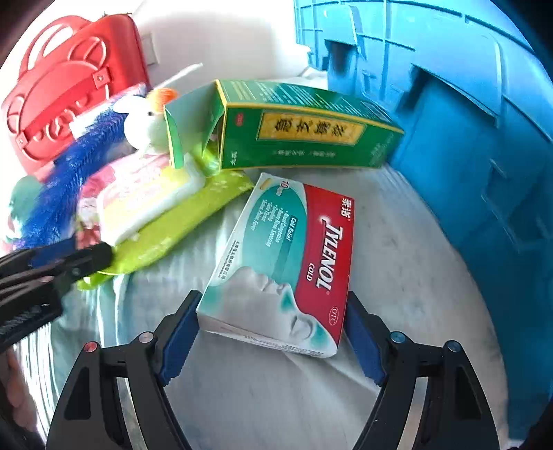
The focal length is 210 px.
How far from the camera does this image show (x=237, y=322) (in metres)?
0.08

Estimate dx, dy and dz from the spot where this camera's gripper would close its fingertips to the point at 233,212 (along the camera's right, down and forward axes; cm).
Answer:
(-2.6, -5.0, 0.1)

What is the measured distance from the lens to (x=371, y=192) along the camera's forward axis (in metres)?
0.14

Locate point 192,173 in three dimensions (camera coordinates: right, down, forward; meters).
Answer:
(-0.052, -0.040, 0.127)

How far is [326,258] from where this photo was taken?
10.2 centimetres

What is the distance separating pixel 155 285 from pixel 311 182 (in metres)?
0.12

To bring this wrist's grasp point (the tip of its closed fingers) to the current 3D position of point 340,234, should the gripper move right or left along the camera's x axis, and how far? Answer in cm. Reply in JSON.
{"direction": "right", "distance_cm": 3.4}

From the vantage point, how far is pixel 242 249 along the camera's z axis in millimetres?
98

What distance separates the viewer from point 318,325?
3.36 inches

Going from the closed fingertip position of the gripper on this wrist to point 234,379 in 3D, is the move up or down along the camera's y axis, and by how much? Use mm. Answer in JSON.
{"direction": "down", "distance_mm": 33}

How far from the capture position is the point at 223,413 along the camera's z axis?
0.246 feet

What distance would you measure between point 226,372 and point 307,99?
164 mm

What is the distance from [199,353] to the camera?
8.9 cm

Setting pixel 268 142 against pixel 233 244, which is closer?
pixel 233 244

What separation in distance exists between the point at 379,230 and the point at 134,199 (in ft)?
0.53

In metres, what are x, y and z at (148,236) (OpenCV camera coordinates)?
(-0.072, 0.001, 0.109)

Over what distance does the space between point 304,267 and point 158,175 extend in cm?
11.0

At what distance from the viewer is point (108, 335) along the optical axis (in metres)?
0.08

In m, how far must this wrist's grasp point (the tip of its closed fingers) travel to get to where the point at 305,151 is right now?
0.09

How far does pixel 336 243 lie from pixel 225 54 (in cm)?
45.2

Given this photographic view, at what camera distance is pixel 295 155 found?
0.13m

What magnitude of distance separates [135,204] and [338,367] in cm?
14.6

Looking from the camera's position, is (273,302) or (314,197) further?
(314,197)

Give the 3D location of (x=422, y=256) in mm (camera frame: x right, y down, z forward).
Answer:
(100, 14, 118)

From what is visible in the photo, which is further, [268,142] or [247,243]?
[268,142]
